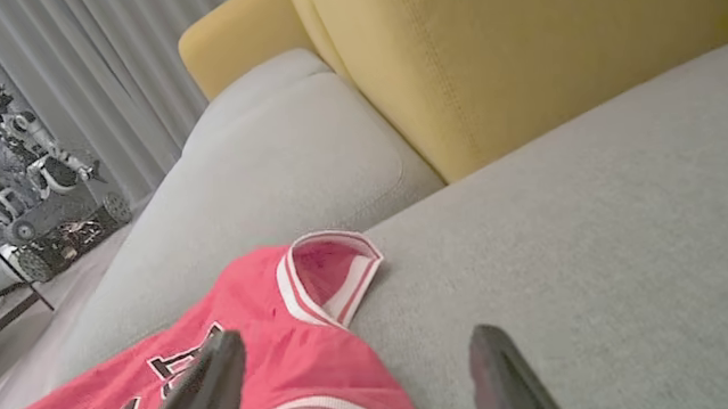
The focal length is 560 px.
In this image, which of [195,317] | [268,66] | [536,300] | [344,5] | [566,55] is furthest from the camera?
[268,66]

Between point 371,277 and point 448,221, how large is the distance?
73 millimetres

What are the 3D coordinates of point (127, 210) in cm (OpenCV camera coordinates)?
(-143.0, 3.6, 339.3)

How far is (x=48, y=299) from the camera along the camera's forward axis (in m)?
2.724

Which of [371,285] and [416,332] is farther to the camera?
[371,285]

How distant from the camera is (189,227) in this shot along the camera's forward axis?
2.609 feet

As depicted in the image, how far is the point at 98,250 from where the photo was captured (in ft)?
10.087

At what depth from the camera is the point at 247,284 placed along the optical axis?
386mm

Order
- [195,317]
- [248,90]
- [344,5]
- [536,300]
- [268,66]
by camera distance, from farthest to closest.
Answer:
1. [268,66]
2. [248,90]
3. [344,5]
4. [195,317]
5. [536,300]

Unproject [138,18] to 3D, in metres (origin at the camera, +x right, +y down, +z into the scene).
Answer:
(-1.352, -1.097, 3.544)

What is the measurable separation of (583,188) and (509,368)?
273mm

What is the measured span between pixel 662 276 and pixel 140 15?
378.3cm

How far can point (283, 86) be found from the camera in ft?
5.770

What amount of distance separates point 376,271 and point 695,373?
8.22 inches

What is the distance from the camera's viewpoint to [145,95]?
3.667 m

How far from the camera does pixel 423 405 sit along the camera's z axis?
240 mm

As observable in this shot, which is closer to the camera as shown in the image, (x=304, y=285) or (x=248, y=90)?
(x=304, y=285)

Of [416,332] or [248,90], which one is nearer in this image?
[416,332]

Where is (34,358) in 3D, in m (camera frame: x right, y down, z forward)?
(-1.233, 0.568, 1.997)

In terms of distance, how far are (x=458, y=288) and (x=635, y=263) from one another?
3.50 inches

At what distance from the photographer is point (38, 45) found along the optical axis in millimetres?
3494

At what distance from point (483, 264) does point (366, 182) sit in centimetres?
36.4

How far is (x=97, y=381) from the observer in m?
0.425
